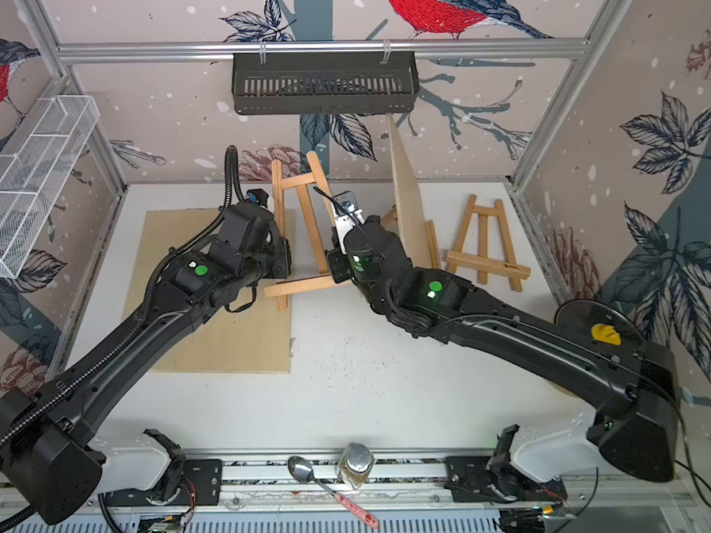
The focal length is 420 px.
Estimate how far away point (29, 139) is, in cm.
81.6
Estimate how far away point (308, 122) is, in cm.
112.6
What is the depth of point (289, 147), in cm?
119.6
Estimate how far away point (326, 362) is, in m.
0.89
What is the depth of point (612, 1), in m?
0.85
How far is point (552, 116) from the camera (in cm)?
106.4
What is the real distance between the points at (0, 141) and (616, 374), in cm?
101.9
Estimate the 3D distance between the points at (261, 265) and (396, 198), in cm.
28.9
